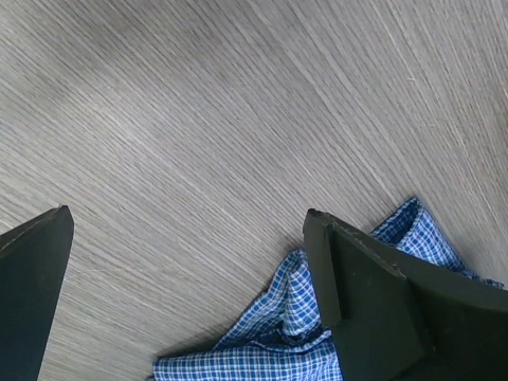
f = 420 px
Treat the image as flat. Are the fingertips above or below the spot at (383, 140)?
below

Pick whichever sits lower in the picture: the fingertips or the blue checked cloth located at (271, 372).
the blue checked cloth located at (271, 372)

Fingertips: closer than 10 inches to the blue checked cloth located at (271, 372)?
yes

